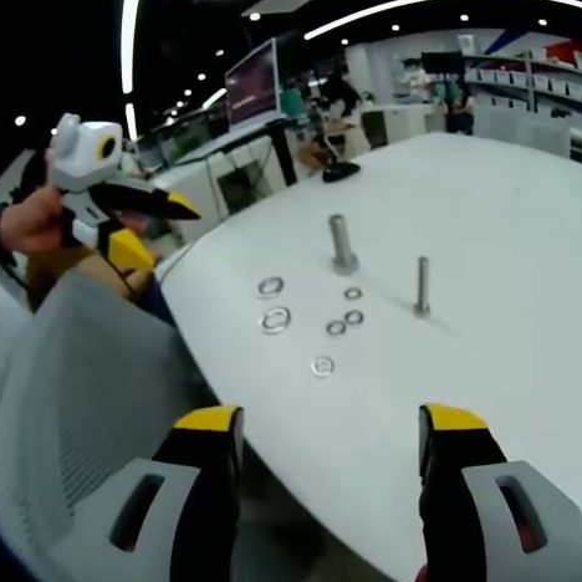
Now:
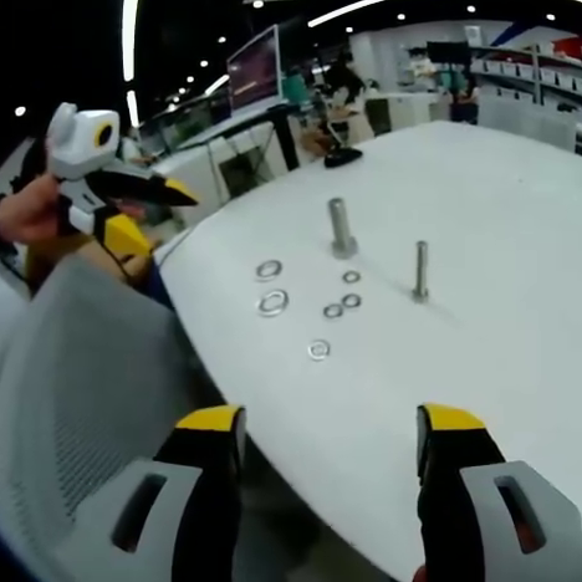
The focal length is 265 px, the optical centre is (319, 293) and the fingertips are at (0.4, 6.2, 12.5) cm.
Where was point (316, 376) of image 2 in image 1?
[320, 392]
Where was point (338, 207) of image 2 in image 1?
[339, 223]
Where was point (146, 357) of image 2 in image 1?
[147, 373]
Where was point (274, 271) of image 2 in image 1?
[276, 288]
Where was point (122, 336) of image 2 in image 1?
[124, 352]
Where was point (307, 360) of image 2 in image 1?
[311, 377]
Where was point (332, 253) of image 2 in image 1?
[333, 269]
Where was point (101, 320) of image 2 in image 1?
[103, 336]
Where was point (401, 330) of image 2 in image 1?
[403, 345]
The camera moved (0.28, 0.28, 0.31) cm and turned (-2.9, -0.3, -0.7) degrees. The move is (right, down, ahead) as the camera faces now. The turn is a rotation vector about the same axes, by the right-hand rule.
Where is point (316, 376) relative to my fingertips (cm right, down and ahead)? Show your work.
Match in image 1: (320, 392)
Lens distortion: small
With the camera's turn undone = (320, 392) rotated by (2.9, 0.3, 0.7) degrees = (320, 377)
Shift in x = 320 − 316 = 4 px, too small to triangulate
Depth by eye ≈ 20.3 cm
Right of the camera ≈ -0.2 cm
Down from the camera ≈ 6.6 cm
From the fingertips = (right, down, depth) − fingertips = (-0.2, 6.6, 20.3) − (0.4, 6.2, 12.5) = (-0.6, 0.4, 7.8) cm
Between the fingers? no
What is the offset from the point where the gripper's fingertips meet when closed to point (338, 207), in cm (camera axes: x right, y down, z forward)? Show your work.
Match in image 1: (339, 223)
Lens distortion: small
With the camera's turn undone = (339, 223) rotated by (2.9, 0.3, 0.7) degrees = (342, 209)
Shift in x = 342 − 338 = 4 px, too small to triangulate
Depth by eye ≈ 26.6 cm
Right of the camera ≈ 2.0 cm
Down from the camera ≈ -9.0 cm
From the fingertips = (right, down, depth) − fingertips = (2.0, -9.0, 26.6) − (0.4, 6.2, 12.5) = (1.6, -15.2, 14.1) cm
Between the fingers? no
